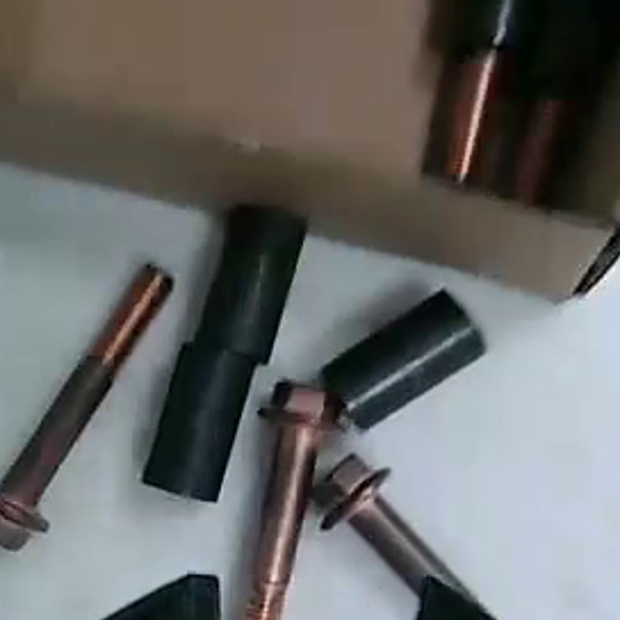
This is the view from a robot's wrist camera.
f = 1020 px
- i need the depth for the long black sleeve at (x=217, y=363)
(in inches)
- 8.6 in
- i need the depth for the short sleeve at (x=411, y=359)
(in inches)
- 8.4 in
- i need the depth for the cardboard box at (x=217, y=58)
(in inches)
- 9.4 in
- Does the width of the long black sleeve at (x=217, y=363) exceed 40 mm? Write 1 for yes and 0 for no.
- 0
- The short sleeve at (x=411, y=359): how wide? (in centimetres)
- 1.6 cm
